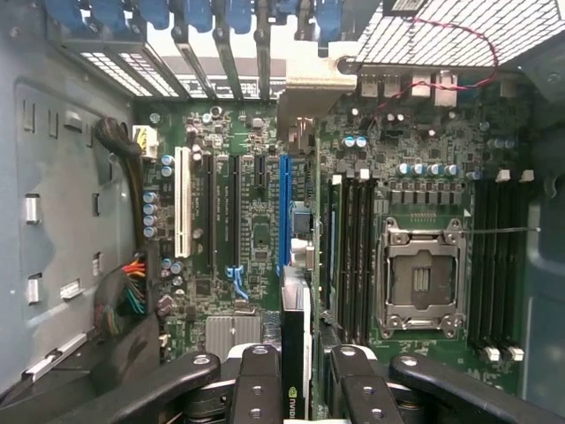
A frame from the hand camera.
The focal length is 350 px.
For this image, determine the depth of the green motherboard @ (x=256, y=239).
11.3 in.

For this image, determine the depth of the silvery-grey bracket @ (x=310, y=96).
4.9 in.

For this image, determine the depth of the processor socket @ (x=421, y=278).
11.4 in.

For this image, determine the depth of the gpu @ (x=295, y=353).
4.8 in.

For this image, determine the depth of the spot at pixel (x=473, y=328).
11.6 in.

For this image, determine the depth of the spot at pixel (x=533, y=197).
11.3 in.

